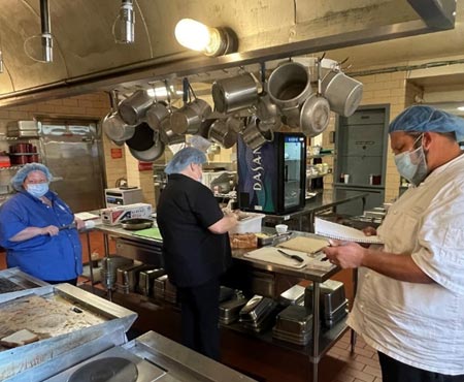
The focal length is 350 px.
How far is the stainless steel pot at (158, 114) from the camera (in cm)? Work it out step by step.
Endpoints: (164, 102), (149, 126)
Real size ≈ 18.4 cm
Size in pixels = √((164 - 149)² + (126 - 102)²) = 28 px
Distance = focal length · real size / size in pixels = 350 · 18.4 / 28 = 230.0 cm
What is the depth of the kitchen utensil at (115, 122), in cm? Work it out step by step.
Endpoints: (108, 92), (132, 136)
Real size ≈ 35.0 cm
Size in pixels = √((132 - 108)² + (136 - 92)²) = 50 px
Distance = focal length · real size / size in pixels = 350 · 35.0 / 50 = 245.0 cm
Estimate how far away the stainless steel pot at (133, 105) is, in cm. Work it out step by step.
Endpoints: (121, 119), (150, 96)
Real size ≈ 24.3 cm
Size in pixels = √((150 - 121)² + (119 - 96)²) = 37 px
Distance = focal length · real size / size in pixels = 350 · 24.3 / 37 = 229.9 cm
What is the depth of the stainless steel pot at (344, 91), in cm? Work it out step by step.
Endpoints: (321, 82), (359, 104)
Real size ≈ 23.2 cm
Size in pixels = √((359 - 321)² + (104 - 82)²) = 44 px
Distance = focal length · real size / size in pixels = 350 · 23.2 / 44 = 184.5 cm
